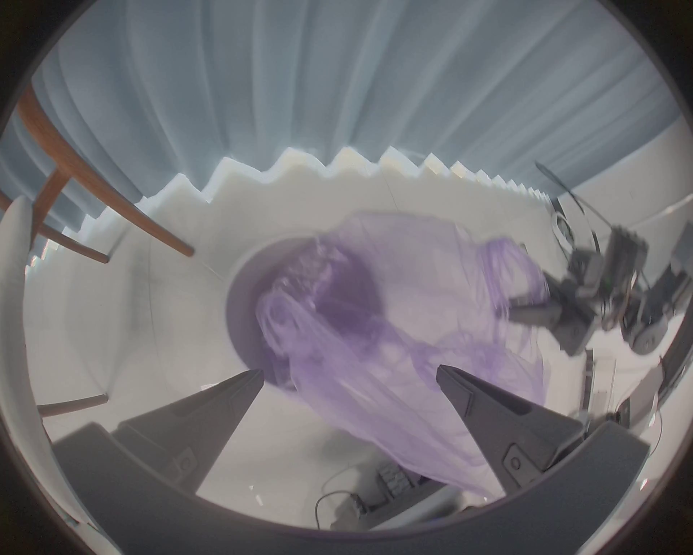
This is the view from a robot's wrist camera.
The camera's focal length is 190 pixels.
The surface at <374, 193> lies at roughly 23.8 in from the camera.
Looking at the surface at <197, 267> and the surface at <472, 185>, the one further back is the surface at <472, 185>.
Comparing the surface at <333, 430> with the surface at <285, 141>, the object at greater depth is the surface at <285, 141>.
